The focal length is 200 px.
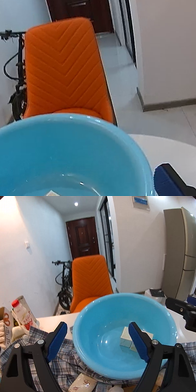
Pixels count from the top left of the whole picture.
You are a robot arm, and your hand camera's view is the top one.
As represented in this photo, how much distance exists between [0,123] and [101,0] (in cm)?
307.7

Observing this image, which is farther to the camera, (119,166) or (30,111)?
(30,111)

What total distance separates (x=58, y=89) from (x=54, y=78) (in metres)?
0.07

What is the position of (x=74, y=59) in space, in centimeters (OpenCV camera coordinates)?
(-10.9, -18.3, 93.3)

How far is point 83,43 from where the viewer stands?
901mm

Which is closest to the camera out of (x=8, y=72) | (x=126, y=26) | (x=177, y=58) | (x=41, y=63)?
(x=41, y=63)

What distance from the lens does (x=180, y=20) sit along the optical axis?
1.27 meters

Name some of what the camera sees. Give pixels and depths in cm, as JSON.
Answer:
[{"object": "light blue basin", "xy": [40, 125], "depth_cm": 33.8}]

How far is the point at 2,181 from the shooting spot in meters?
0.32

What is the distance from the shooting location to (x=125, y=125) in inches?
61.86

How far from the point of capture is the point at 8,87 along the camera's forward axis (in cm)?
183.4

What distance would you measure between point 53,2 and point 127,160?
4000mm

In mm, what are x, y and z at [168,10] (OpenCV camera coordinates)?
(508, -609, 1246)

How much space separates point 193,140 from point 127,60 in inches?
63.76

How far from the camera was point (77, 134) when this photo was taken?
32.7 centimetres

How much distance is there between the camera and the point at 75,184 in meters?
0.34

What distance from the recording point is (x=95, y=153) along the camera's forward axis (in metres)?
0.31

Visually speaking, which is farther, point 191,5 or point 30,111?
point 191,5
